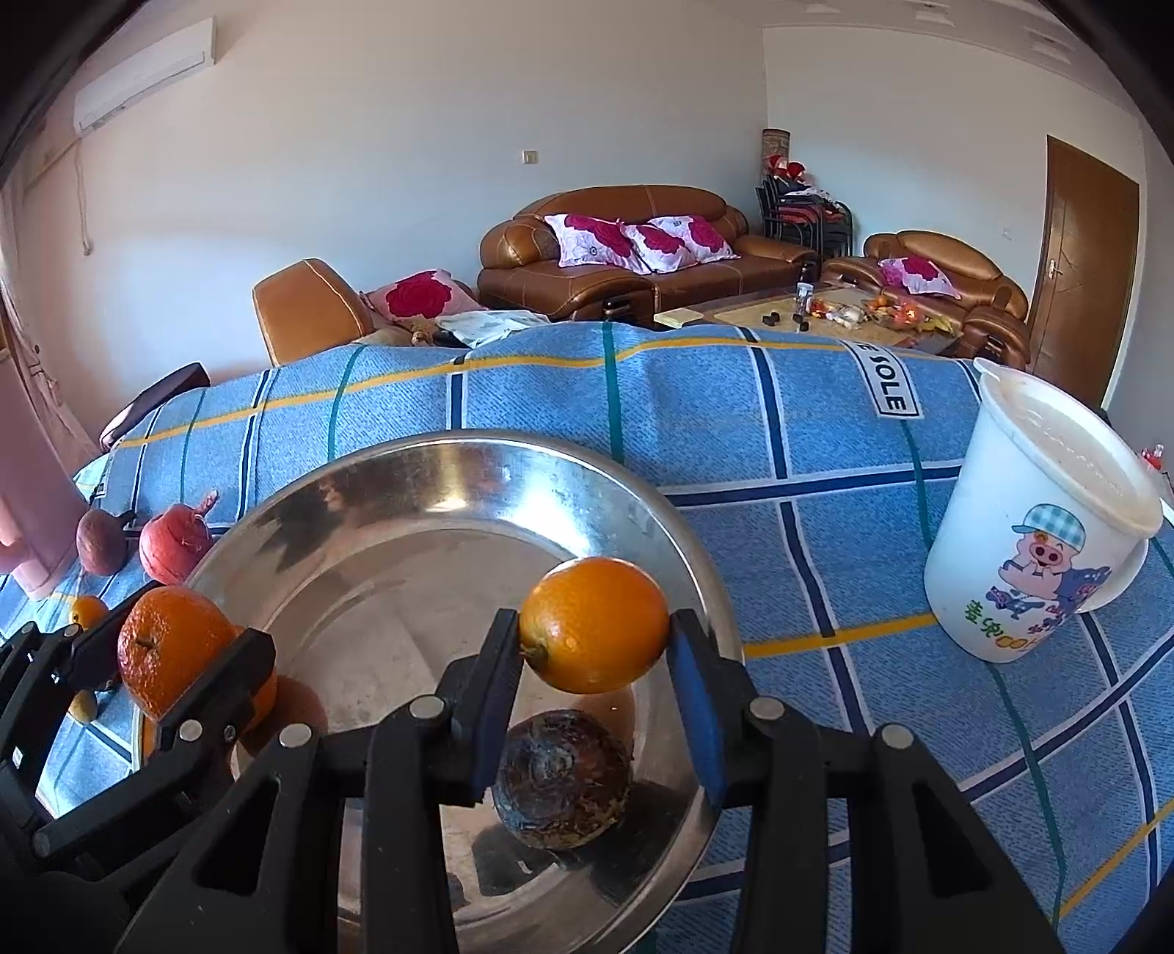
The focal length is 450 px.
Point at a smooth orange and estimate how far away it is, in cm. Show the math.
Pixel: (593, 627)
Endpoints: (519, 625), (668, 625)
Span in pixels = 668 − 519 = 149 px
True span ≈ 3.6 cm
Distance from the camera = focal length × true span ÷ span in pixels = 450 × 3.6 ÷ 149 = 10.9 cm
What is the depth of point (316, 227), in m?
1.62
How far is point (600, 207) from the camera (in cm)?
225.0
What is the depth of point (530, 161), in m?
2.08
